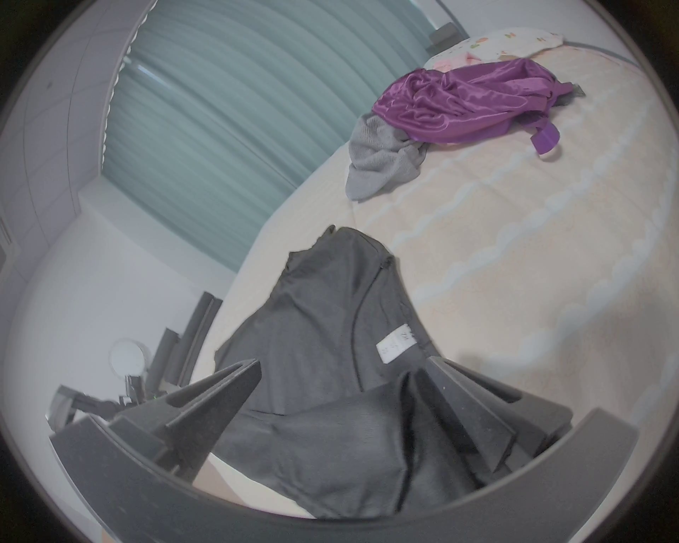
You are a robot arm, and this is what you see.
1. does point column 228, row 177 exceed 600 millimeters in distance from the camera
yes
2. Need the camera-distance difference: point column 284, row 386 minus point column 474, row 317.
roughly 94 millimeters
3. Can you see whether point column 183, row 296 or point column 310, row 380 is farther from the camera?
point column 183, row 296
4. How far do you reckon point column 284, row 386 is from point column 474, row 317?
roughly 220 millimeters
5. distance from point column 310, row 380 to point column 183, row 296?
roughly 2528 millimeters
